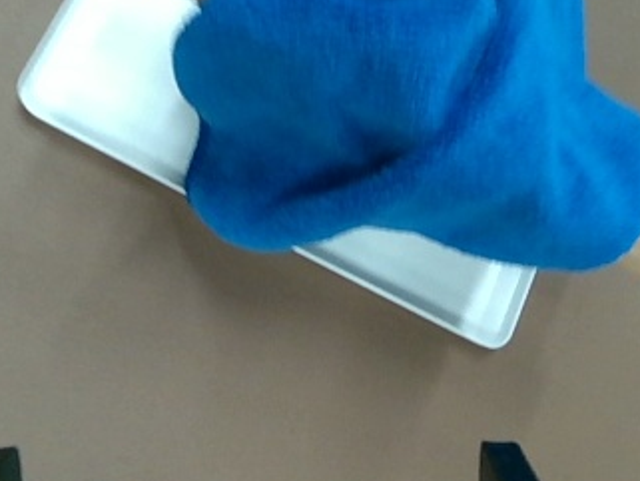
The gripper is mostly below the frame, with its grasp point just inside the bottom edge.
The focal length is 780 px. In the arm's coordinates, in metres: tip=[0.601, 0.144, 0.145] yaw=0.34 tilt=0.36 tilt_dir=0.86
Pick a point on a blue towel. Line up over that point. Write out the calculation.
Blue towel: at (379, 70)
Where the gripper would land: (158, 357)
Gap right in the picture ≈ 0.038 m
Gap up in the picture ≈ 0.090 m
Picture right, in the arm's axes = (cos(yaw), sin(yaw)) = (cos(0.34), sin(0.34)) = (0.943, 0.333)
Picture up, in the arm's axes = (-sin(yaw), cos(yaw)) = (-0.333, 0.943)
Move = gap right · picture right + gap up · picture up = 0.038 · (0.943, 0.333) + 0.090 · (-0.333, 0.943) = (0.006, 0.098) m
Goal = tip + move = (0.601, 0.144) + (0.006, 0.098) = (0.607, 0.242) m
Length of the move = √(0.006² + 0.098²) = 0.098 m
Already lined up (within 0.02 m)? 0.098 ≥ 0.02, so no
